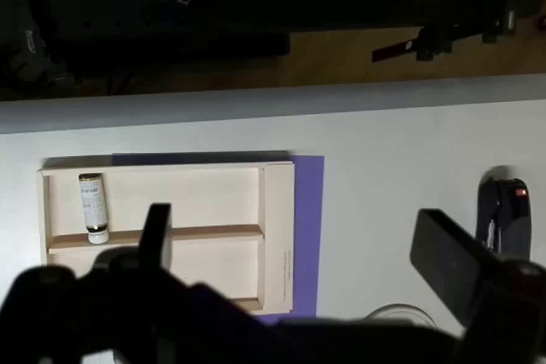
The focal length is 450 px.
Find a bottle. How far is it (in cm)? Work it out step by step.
Location: (92, 189)
Edges: (89, 173), (100, 244)
Apparent size = sqrt((100 - 89)**2 + (244 - 173)**2) = 72 px
Physical size ~ 7.7 cm
Distance = focal length * physical size / apparent size = 450 * 7.7 / 72 = 48.1 cm
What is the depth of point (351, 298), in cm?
55.3
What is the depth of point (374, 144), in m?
0.527
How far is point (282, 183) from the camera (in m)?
0.501
